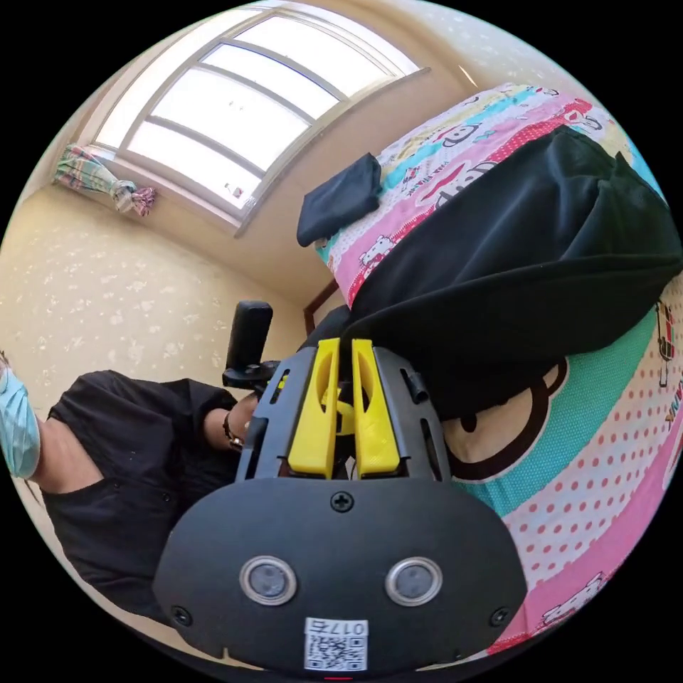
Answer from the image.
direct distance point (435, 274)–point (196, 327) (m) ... 1.035
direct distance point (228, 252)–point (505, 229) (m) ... 1.548
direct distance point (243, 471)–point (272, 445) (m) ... 0.014
